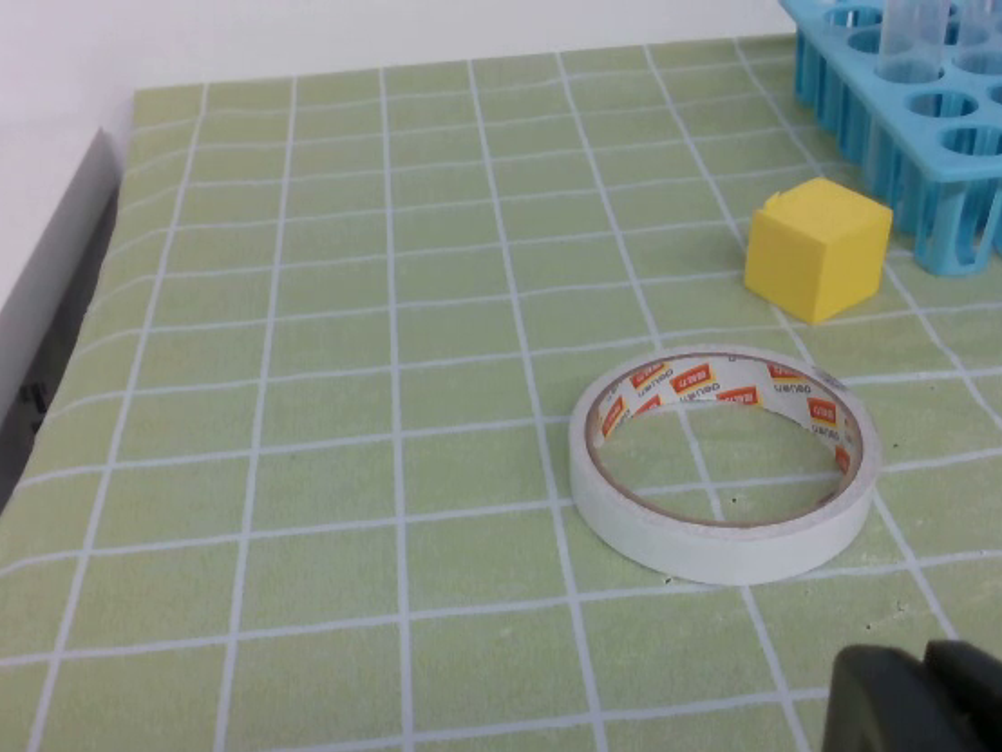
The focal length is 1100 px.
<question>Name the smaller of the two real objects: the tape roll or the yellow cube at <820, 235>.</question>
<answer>yellow cube</answer>
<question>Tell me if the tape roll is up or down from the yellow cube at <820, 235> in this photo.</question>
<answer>down</answer>
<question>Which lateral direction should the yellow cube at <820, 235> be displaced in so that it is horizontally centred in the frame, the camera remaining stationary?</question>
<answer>left</answer>
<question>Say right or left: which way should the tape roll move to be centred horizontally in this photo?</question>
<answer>left</answer>
